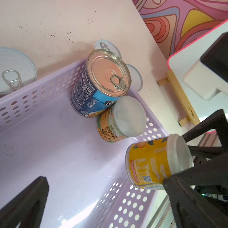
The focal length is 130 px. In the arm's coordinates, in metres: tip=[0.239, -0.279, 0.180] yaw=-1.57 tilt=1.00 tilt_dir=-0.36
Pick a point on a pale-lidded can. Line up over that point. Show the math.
Pale-lidded can: at (122, 120)
Where the gripper would land: (62, 179)
Error right in the picture ≈ 0.074 m
Error up in the picture ≈ 0.090 m
Picture right, in the arm's axes = (cos(yaw), sin(yaw)) = (cos(-1.57), sin(-1.57)) = (0.001, -1.000)
Picture up, in the arm's axes = (-sin(yaw), cos(yaw)) = (1.000, 0.001)
Move = error right · picture right + error up · picture up = 0.074 · (0.001, -1.000) + 0.090 · (1.000, 0.001) = (0.090, -0.074) m
New position = tip + move = (0.239, -0.279) + (0.090, -0.074) = (0.329, -0.353) m
Length of the move = √(0.090² + (-0.074)²) = 0.117 m
Lined up already (within 0.02 m)? 0.117 ≥ 0.02, so no
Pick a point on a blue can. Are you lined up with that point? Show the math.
Blue can: at (100, 85)
Where the gripper would land: (62, 179)
Error right in the picture ≈ 0.018 m
Error up in the picture ≈ 0.126 m
Picture right, in the arm's axes = (cos(yaw), sin(yaw)) = (cos(-1.57), sin(-1.57)) = (0.001, -1.000)
Picture up, in the arm's axes = (-sin(yaw), cos(yaw)) = (1.000, 0.001)
Move = error right · picture right + error up · picture up = 0.018 · (0.001, -1.000) + 0.126 · (1.000, 0.001) = (0.126, -0.018) m
New position = tip + move = (0.239, -0.279) + (0.126, -0.018) = (0.365, -0.297) m
Length of the move = √(0.126² + (-0.018)²) = 0.127 m
Lined up (within 0.02 m)? 0.127 ≥ 0.02, so no
